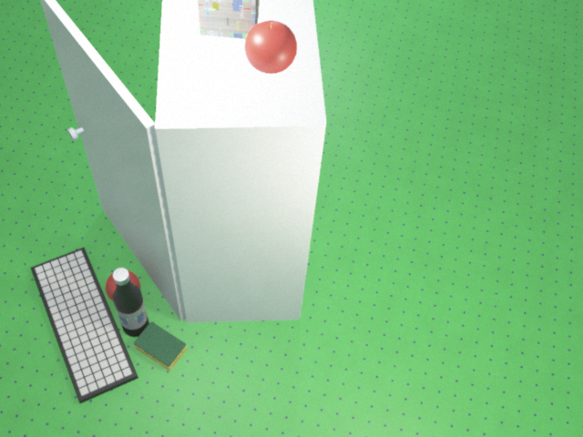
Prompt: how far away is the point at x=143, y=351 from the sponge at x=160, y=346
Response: 0.04 metres

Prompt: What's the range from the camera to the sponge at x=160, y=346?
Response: 1.58 metres

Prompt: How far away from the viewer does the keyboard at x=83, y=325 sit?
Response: 1.61 metres

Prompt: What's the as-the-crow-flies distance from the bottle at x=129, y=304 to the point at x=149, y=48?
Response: 0.91 metres

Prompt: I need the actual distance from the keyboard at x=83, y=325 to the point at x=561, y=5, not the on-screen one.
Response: 1.72 metres

